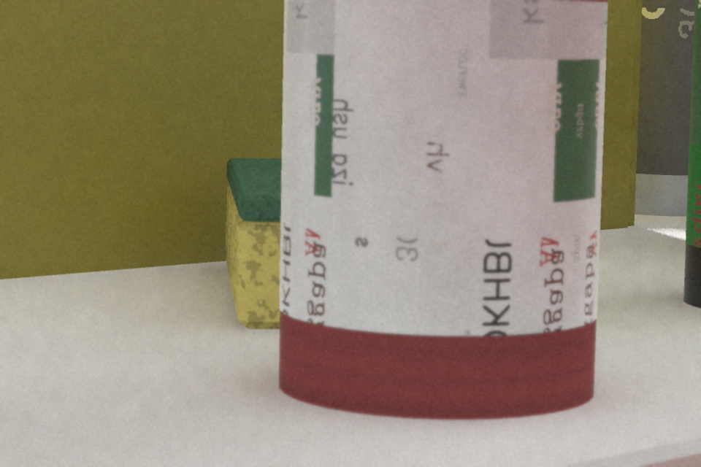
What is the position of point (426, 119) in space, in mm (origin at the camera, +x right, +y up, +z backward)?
(13, 20, -336)

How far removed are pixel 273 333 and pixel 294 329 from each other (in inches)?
2.93

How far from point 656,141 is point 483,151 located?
38.2 centimetres

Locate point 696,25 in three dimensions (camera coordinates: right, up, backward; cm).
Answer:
(8.6, 5.2, -48.2)

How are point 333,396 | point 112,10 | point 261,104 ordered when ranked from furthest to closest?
point 261,104 > point 112,10 > point 333,396

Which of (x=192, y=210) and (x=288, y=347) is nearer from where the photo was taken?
(x=288, y=347)

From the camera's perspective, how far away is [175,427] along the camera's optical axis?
331mm

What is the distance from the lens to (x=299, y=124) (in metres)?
0.352

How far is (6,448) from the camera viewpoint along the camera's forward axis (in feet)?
1.026

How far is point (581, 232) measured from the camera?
1.151 ft

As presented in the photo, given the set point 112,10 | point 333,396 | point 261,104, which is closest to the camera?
point 333,396

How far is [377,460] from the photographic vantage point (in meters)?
0.310

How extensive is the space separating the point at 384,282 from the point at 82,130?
0.652 feet

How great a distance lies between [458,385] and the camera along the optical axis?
13.42 inches

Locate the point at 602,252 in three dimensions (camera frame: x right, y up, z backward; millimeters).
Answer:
(77, -6, -595)

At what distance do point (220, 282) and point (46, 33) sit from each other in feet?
0.262

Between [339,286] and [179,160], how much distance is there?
0.669 ft

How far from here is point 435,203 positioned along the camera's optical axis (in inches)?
13.28

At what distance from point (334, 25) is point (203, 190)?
21.1 cm

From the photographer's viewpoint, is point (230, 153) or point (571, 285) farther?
point (230, 153)

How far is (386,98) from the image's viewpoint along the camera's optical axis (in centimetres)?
33.7

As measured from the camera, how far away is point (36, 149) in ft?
1.678

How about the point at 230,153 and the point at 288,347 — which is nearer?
the point at 288,347
